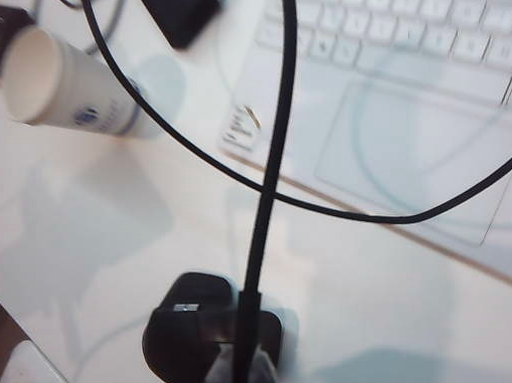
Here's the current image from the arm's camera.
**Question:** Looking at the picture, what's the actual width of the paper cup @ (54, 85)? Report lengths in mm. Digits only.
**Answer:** 60

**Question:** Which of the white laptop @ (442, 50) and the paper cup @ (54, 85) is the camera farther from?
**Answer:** paper cup

